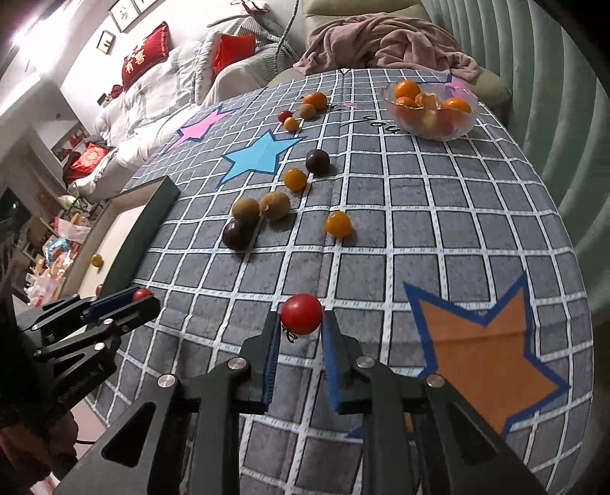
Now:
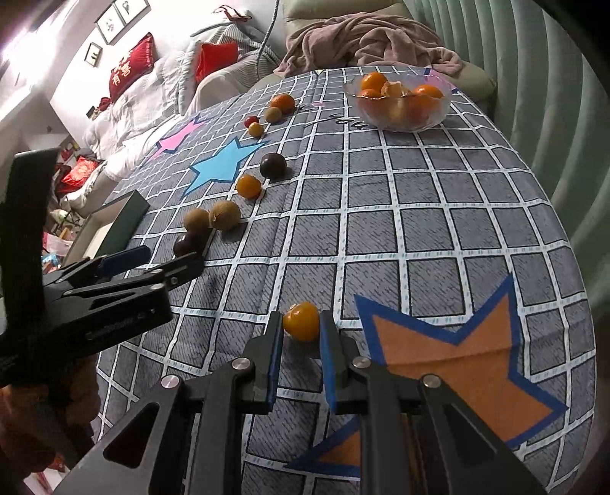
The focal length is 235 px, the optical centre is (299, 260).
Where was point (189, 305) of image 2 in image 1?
[240, 290]
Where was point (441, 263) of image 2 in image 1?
[471, 259]
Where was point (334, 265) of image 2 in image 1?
[384, 256]
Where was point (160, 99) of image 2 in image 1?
[174, 88]
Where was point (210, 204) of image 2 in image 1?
[253, 194]
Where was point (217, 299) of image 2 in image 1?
[273, 284]
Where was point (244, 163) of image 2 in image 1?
[284, 157]
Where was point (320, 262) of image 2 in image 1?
[371, 253]
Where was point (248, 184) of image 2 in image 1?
[296, 177]
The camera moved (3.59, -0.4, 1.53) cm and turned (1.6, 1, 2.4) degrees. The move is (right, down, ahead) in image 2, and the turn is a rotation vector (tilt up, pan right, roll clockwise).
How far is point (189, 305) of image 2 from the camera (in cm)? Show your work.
Match in image 1: (240, 290)
Lens distortion: too large to triangulate
Depth ≈ 16.3 cm
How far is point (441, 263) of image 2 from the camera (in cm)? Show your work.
Match in image 1: (471, 259)
Lens distortion: too large to triangulate
Depth ≈ 12.4 cm
